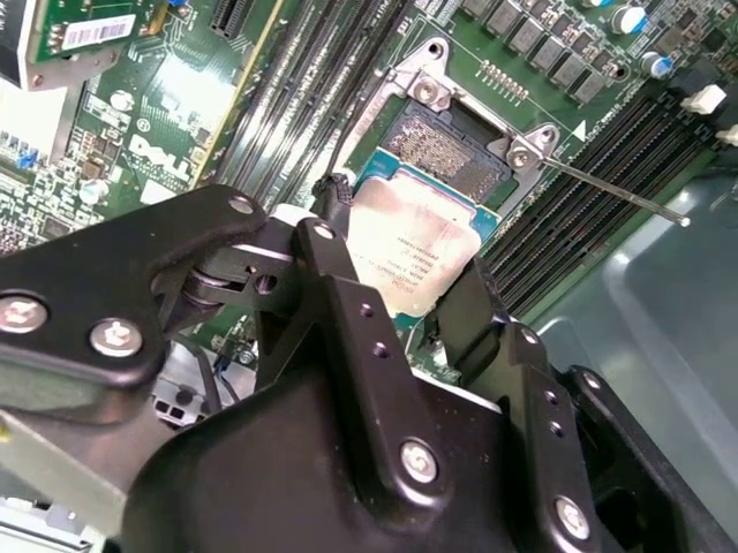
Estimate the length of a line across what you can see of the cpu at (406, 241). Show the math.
Actual span: about 4.4 cm
Endpoints: (351, 205), (458, 276)
Span in the image = sqrt((458 - 351)^2 + (276 - 205)^2) = 128 px
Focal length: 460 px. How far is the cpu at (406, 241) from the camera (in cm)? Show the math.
Depth = focal length * actual span / span in the image = 460 * 4.4 / 128 = 15.8 cm
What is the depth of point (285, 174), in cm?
19.3
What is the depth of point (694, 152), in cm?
18.1
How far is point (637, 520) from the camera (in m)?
0.090
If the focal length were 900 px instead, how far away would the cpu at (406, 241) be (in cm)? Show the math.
Depth = focal length * actual span / span in the image = 900 * 4.4 / 128 = 30.9 cm
